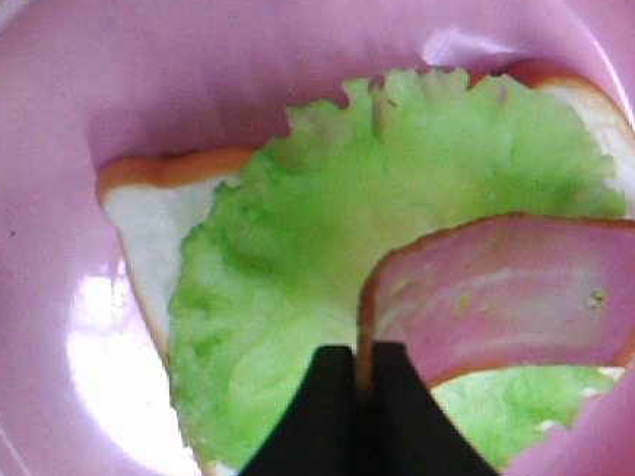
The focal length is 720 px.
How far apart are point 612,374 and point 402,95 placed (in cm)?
10.3

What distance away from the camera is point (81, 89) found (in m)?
0.150

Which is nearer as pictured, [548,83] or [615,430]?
[548,83]

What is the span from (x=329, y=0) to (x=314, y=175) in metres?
0.042

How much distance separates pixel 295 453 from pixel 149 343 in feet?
0.327

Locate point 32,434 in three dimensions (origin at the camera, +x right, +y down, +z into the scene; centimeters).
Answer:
(-6.4, 4.4, 17.1)

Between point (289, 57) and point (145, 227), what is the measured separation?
0.051m

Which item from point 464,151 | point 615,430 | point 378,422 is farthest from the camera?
point 615,430

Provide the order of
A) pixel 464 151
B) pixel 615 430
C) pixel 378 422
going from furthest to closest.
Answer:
pixel 615 430 > pixel 464 151 > pixel 378 422

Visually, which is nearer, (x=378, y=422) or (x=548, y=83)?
(x=378, y=422)

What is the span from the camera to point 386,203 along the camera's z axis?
15.5cm

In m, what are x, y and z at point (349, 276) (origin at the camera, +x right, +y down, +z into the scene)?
(0.007, 0.008, 0.157)

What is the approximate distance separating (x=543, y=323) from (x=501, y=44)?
2.70 inches

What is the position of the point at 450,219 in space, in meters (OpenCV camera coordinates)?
(0.030, -0.004, 0.161)

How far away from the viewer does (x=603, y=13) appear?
0.550 ft

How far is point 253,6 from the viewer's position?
15.6 centimetres

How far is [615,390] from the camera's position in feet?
0.711

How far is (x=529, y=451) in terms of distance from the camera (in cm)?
22.1

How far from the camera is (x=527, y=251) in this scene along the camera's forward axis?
154 millimetres

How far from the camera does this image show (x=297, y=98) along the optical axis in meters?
0.169

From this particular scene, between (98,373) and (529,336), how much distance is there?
0.333 feet

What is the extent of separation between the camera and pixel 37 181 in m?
0.155
